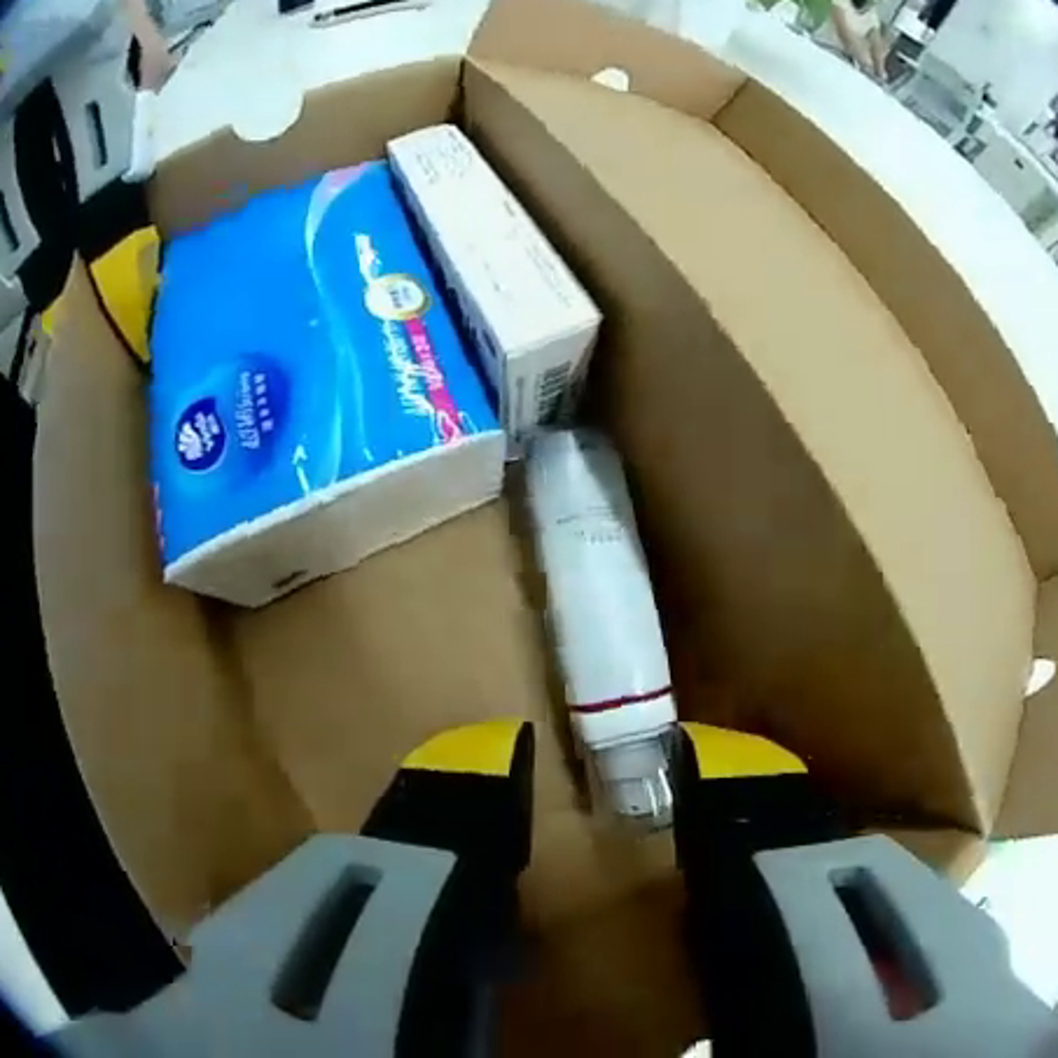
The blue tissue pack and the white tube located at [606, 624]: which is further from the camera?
the white tube
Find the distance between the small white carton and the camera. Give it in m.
0.111 m
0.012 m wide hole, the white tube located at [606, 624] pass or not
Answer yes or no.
no
